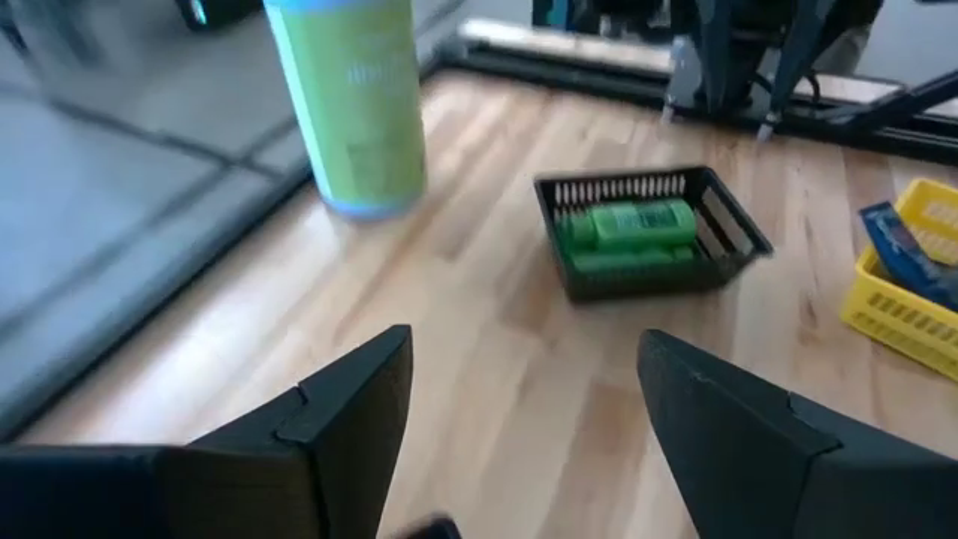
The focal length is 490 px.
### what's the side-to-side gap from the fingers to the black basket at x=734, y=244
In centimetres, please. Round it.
right 19 centimetres

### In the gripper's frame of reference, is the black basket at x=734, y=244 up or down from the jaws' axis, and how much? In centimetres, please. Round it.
down 5 centimetres

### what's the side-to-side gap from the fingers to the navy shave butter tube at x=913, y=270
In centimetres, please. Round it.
right 28 centimetres

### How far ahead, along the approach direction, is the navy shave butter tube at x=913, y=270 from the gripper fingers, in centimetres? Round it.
21 centimetres

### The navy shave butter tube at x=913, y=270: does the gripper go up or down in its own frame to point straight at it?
down

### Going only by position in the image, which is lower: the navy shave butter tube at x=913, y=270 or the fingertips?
the fingertips

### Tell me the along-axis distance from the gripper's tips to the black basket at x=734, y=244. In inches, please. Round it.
11 inches

